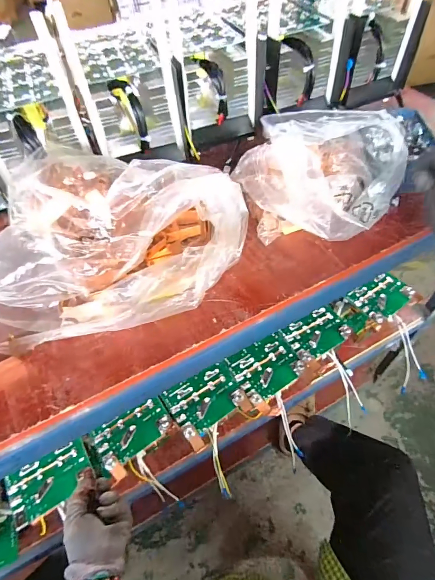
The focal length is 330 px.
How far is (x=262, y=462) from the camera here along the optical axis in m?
1.112

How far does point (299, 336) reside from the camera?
0.644 meters

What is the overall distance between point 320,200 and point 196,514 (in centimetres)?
106.6

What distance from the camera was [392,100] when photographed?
0.614 meters

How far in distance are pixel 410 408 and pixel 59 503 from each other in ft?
3.993

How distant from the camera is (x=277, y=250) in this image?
428 millimetres

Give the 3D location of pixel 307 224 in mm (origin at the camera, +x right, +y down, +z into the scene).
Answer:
(108, -77, 401)

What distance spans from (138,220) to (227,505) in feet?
3.447

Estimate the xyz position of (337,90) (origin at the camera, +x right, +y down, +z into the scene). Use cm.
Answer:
(19.9, -32.9, 56.2)

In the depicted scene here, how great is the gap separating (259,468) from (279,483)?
7.9cm

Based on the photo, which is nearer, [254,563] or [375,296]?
[375,296]

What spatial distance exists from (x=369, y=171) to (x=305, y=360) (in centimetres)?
33.7

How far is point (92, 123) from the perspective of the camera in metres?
0.455

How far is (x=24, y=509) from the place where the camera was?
0.500 meters

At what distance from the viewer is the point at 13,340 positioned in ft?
1.192

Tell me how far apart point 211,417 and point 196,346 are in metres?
0.260

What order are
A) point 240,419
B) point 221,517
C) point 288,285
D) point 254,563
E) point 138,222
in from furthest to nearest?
1. point 221,517
2. point 254,563
3. point 240,419
4. point 288,285
5. point 138,222

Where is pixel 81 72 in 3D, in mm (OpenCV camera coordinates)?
(-168, -267, 424)

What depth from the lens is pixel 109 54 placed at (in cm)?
50.7

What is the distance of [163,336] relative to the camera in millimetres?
370

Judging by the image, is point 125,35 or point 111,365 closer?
point 111,365

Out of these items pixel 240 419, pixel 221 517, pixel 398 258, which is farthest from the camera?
pixel 221 517

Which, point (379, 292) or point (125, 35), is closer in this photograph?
point (125, 35)
